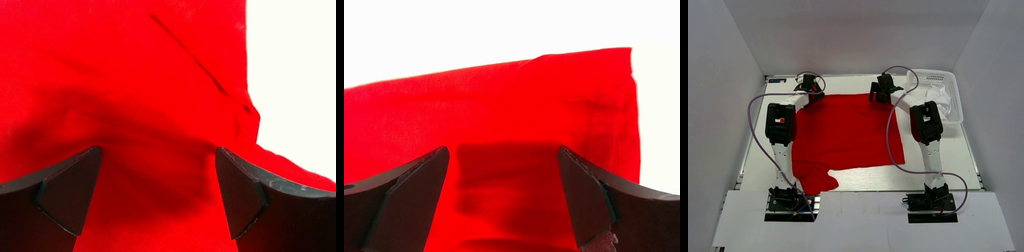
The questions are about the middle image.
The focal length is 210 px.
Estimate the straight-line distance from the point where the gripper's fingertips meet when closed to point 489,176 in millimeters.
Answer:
22

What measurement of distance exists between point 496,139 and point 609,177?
3.17 inches

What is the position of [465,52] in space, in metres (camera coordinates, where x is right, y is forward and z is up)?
(-0.034, 0.148, 0.056)

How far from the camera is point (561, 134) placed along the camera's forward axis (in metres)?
0.142

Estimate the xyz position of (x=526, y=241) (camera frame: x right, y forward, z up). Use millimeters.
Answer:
(11, 156, -86)

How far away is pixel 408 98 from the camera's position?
0.504 ft

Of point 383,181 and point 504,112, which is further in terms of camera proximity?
point 504,112

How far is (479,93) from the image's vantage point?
144 mm

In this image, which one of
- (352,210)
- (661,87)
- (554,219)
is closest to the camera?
(352,210)

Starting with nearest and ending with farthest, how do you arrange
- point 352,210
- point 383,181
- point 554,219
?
point 352,210, point 383,181, point 554,219

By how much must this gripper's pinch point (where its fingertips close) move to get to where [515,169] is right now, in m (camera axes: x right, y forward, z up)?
(0.009, 0.001, -0.013)

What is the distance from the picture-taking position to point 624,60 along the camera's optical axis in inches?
5.09

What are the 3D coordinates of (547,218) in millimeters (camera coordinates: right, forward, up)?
(26, 151, -66)

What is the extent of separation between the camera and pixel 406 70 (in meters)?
0.159

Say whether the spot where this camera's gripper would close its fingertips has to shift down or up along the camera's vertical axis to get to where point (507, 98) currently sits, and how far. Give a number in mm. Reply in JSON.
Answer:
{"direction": "up", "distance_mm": 38}

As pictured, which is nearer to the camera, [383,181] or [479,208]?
[383,181]

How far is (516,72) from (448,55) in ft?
0.177

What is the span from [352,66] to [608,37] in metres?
0.198

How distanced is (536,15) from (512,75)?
4.3cm

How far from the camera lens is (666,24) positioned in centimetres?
12.3

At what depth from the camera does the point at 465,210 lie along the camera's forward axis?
0.161 m

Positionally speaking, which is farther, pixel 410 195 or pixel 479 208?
pixel 479 208

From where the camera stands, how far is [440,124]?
15.4 centimetres

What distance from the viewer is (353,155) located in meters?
0.168

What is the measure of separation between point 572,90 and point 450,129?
9.1 centimetres

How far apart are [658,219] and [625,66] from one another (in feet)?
0.349

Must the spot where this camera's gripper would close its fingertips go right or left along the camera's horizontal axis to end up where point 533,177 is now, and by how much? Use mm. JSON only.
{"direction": "right", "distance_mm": 22}
